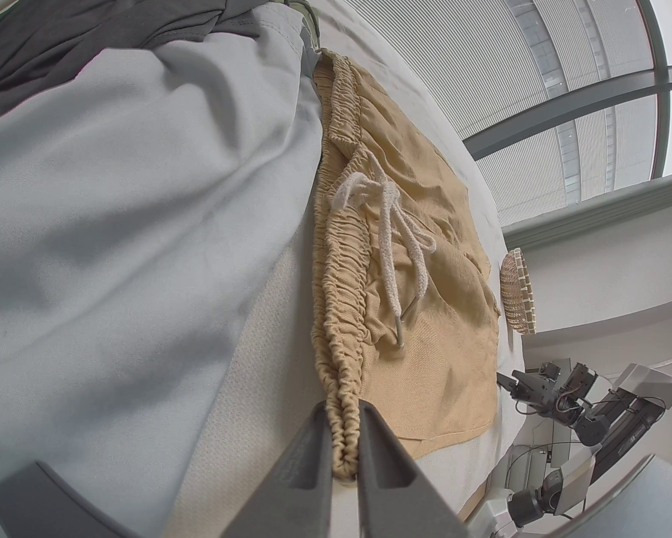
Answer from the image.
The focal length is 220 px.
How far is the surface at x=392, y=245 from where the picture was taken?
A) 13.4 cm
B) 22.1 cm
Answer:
A
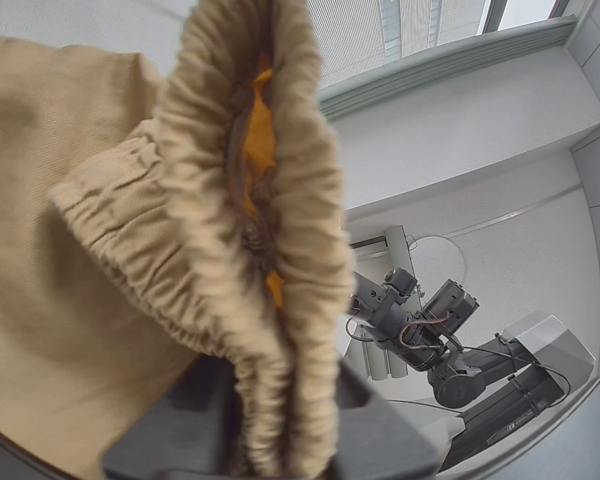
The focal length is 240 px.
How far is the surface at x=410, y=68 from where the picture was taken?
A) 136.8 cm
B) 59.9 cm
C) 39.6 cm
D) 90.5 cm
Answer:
A
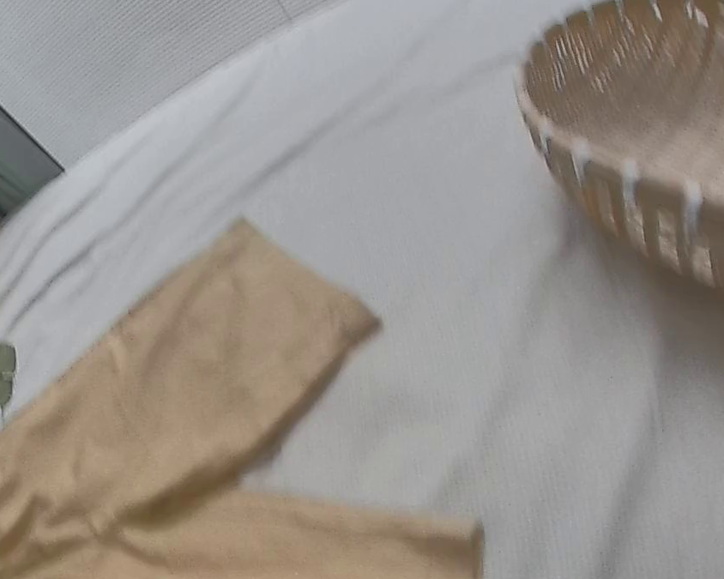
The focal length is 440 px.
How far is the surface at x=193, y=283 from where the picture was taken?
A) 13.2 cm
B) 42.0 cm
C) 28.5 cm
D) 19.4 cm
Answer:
B
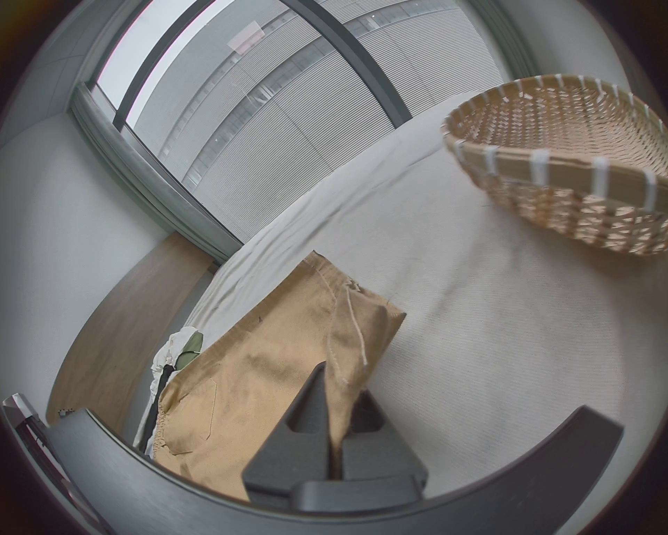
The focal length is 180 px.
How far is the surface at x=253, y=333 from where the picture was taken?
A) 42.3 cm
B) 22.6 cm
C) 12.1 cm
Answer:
B
